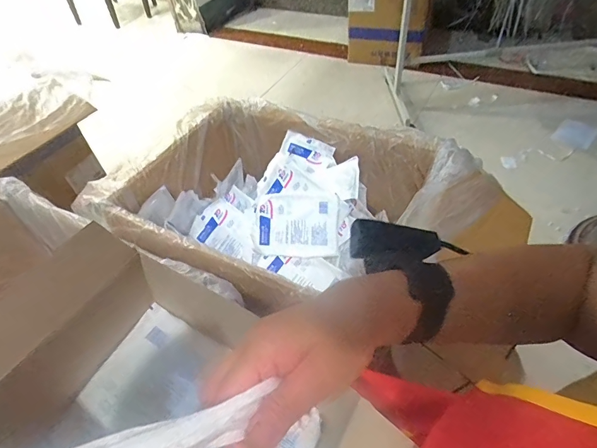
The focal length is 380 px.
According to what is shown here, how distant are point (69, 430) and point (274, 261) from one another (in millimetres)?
452

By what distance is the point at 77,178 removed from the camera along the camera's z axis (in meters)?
1.319

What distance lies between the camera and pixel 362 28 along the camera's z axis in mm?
2111

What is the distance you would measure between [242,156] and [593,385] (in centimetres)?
92.0

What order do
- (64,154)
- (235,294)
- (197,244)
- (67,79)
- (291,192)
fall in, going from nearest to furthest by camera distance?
(235,294), (197,244), (291,192), (67,79), (64,154)

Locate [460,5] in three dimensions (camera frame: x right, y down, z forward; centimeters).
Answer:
(86.4, -116.4, 205.3)

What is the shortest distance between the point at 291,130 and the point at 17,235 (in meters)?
0.627

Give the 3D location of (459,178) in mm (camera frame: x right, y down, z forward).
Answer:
(298, -84, 710)

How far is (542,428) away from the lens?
0.674ft

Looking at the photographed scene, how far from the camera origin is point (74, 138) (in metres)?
1.273

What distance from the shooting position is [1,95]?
3.577ft

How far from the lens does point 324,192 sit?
0.768 meters

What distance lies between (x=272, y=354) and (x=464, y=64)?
2.372 meters

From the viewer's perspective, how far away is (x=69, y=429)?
0.413 m

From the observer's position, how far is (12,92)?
3.565 feet

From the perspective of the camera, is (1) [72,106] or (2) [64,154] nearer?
(1) [72,106]

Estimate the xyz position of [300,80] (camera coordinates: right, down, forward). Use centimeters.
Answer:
(1.2, -75.1, 201.0)

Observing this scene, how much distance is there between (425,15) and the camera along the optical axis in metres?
1.842

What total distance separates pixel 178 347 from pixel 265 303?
16.5 centimetres

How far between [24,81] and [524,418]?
4.674 feet

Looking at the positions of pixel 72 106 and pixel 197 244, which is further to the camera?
pixel 72 106

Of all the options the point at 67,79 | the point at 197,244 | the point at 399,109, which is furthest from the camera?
the point at 399,109

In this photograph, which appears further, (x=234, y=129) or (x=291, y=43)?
(x=291, y=43)
